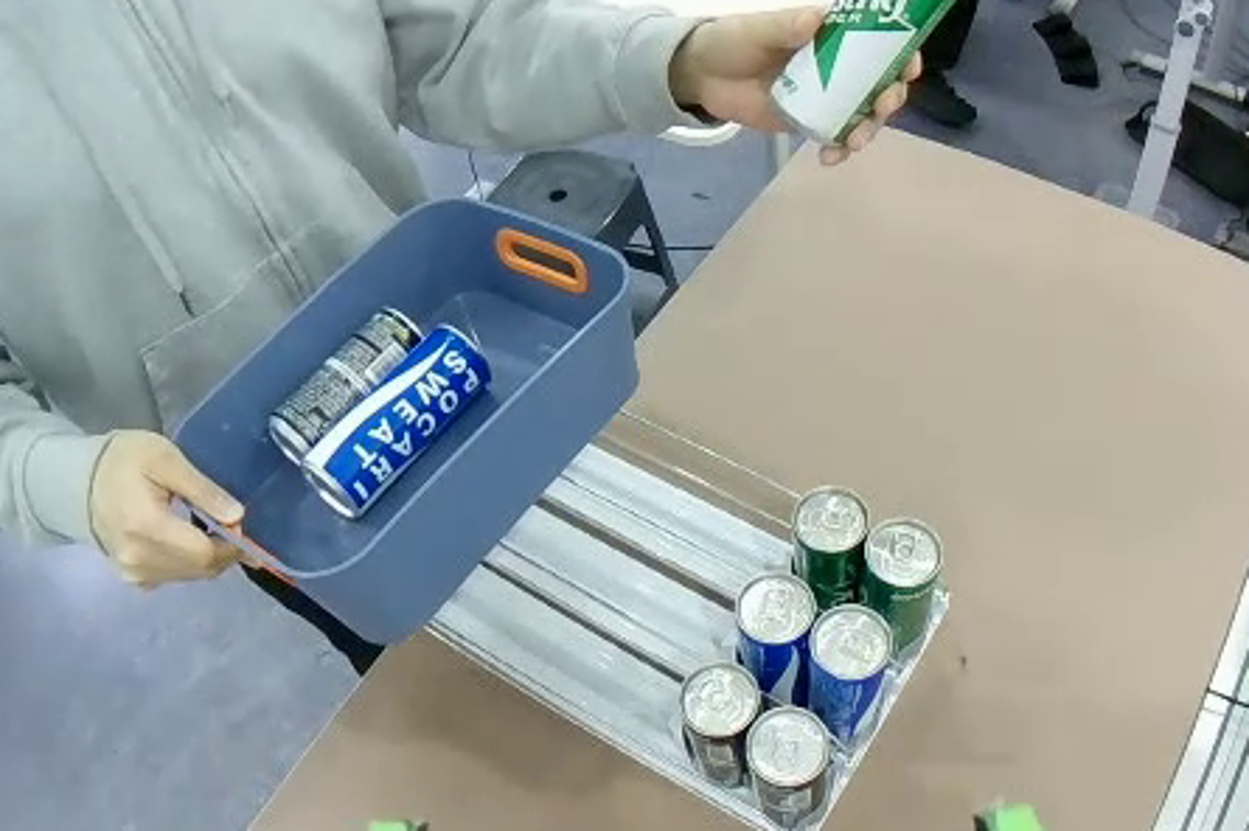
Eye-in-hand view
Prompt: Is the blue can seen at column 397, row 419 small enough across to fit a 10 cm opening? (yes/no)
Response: yes

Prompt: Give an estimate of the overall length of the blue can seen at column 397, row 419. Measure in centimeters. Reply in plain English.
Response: The real-world length of the blue can seen at column 397, row 419 comes to approximately 13.8 cm.

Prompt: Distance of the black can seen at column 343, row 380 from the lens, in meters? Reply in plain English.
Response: Looking through the camera, the black can seen at column 343, row 380 is about 0.638 m away.

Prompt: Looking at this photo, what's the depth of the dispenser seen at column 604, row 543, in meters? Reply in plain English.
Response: The depth of the dispenser seen at column 604, row 543 is 0.837 m.

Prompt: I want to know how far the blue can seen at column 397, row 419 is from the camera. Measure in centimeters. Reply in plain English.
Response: The blue can seen at column 397, row 419 has a depth from the camera of 61.9 cm.

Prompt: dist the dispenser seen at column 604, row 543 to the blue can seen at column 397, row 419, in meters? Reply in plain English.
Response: The straight-line distance between the dispenser seen at column 604, row 543 and the blue can seen at column 397, row 419 is 0.259 m.

